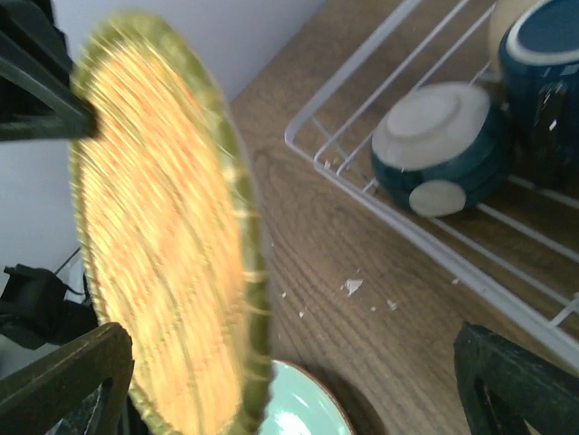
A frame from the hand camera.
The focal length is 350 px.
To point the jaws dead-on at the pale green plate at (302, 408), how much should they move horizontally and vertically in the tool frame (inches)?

0.3in to the right, 7.2in down

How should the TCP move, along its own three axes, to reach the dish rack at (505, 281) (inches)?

6.0in to the right, 3.0in down, 5.4in forward

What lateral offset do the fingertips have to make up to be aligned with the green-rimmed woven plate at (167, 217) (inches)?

2.1in to the left

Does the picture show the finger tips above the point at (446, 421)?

yes

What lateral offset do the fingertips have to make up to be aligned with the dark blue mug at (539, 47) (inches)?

5.8in to the right

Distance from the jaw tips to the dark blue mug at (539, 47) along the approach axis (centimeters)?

16.2cm

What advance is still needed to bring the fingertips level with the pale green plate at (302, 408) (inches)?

4.6in

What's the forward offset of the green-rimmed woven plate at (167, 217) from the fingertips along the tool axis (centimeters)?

6.0cm

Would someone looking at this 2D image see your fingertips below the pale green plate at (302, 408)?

no

